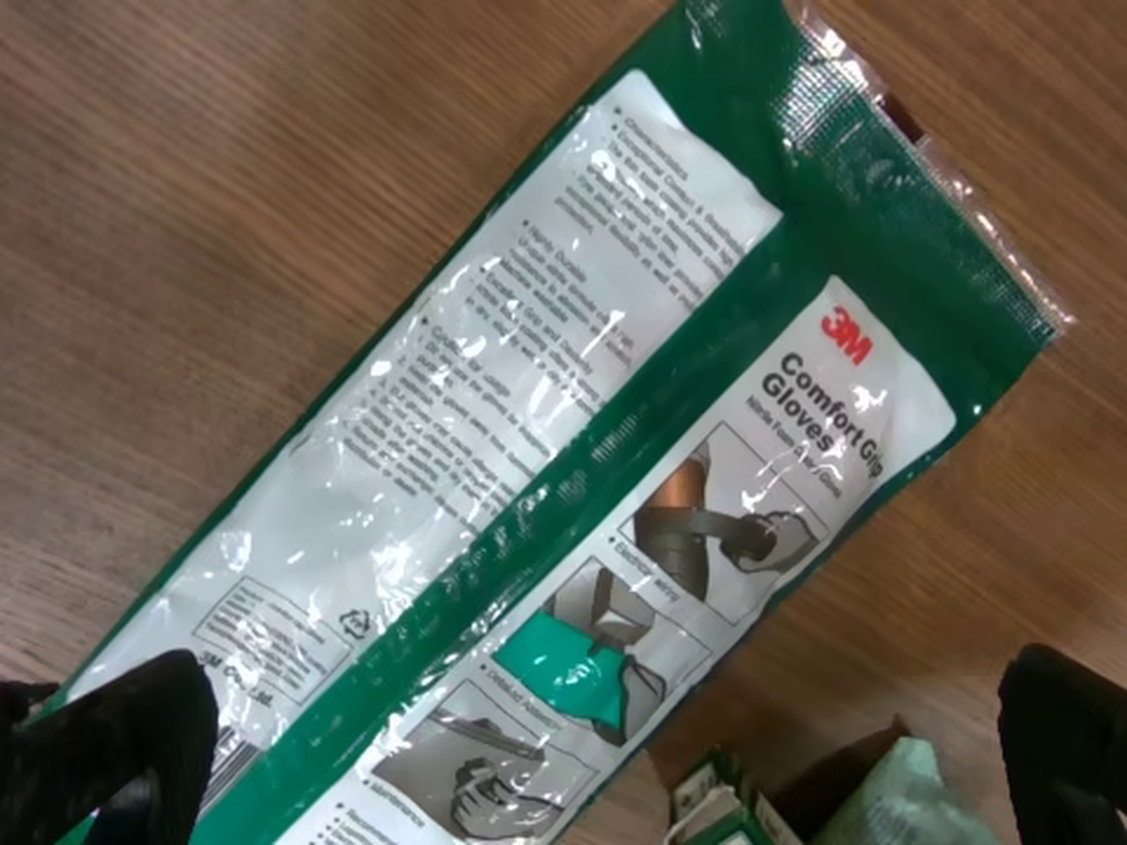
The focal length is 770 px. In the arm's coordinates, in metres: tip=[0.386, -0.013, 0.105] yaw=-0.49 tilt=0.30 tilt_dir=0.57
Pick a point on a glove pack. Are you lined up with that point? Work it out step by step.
Glove pack: pixel (564, 517)
Spot straight below the gripper: (552, 479)
Gap right in the picture ≈ 0.004 m
Gap up in the picture ≈ -0.009 m
Picture right, in the arm's axes = (cos(yaw), sin(yaw)) = (cos(-0.49), sin(-0.49)) = (0.882, -0.471)
Picture up, in the arm's axes = (-sin(yaw), cos(yaw)) = (0.471, 0.882)
Move = gap right · picture right + gap up · picture up = 0.004 · (0.882, -0.471) + (-0.009) · (0.471, 0.882) = (-0.001, -0.010) m
New position = tip + move = (0.386, -0.013) + (-0.001, -0.010) = (0.385, -0.023) m
Distance to move = √((-0.001)² + (-0.010)²) = 0.010 m
Lined up (within 0.02 m)? 0.010 < 0.02, so yes
